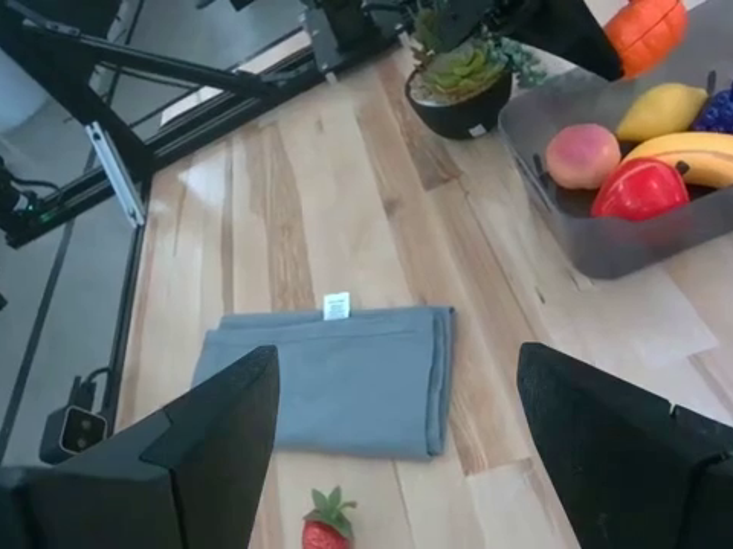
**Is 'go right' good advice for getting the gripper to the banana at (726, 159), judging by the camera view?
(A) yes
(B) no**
A

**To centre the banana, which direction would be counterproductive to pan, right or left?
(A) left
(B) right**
A

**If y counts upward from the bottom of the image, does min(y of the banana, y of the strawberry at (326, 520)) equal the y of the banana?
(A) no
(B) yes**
A

